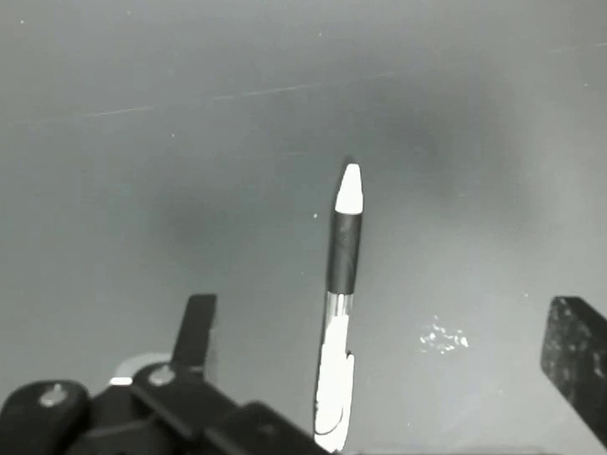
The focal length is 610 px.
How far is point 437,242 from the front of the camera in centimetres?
26.0

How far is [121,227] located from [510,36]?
0.589 ft

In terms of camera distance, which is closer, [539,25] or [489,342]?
[539,25]

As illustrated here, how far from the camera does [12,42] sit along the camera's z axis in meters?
0.259

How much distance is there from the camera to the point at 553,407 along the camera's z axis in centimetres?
26.9

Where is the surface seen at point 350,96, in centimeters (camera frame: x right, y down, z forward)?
(1.9, -5.3, 25.1)

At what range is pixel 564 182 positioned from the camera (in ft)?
0.823

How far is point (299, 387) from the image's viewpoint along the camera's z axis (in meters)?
0.278

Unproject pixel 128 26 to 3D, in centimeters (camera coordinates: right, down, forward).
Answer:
(-7.3, -8.4, 25.4)

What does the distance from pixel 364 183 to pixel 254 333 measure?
0.274 feet

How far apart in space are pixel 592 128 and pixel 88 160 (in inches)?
8.20

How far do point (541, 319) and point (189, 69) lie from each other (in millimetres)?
181

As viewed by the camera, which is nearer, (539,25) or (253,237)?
(539,25)

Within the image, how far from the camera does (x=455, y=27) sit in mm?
243

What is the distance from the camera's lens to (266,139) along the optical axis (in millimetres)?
258

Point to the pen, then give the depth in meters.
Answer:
[339,302], 0.267 meters

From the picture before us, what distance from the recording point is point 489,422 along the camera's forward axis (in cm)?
27.2
